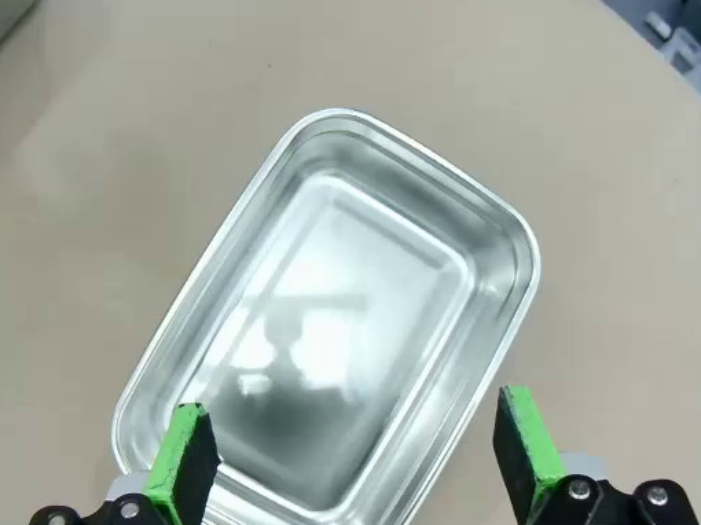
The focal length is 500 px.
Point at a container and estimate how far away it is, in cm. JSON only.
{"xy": [340, 327], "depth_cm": 24.6}
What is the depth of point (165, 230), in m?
0.24
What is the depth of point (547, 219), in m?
0.27
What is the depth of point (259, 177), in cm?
19.8
